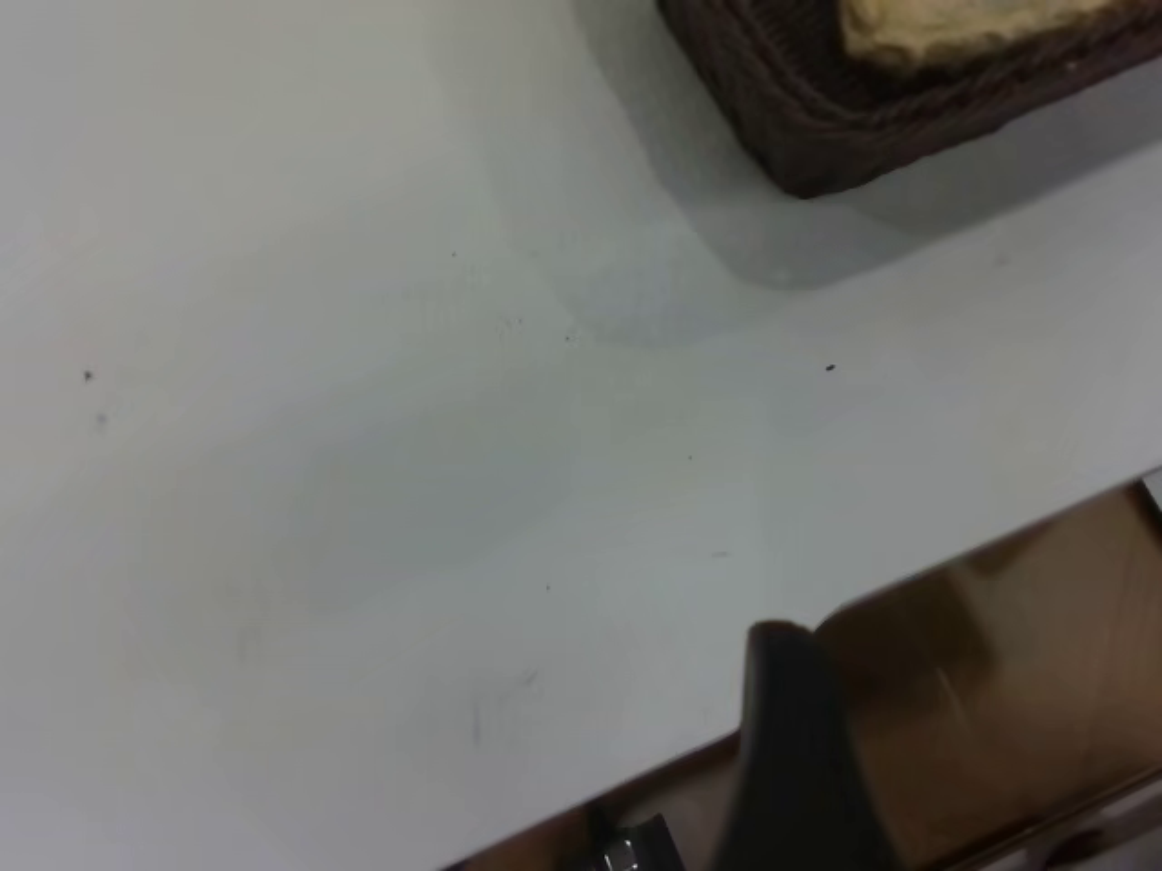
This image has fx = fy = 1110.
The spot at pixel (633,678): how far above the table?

Its height is 0.000 m.

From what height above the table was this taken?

The camera is at 0.420 m.

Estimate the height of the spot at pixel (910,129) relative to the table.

Its height is 0.099 m.

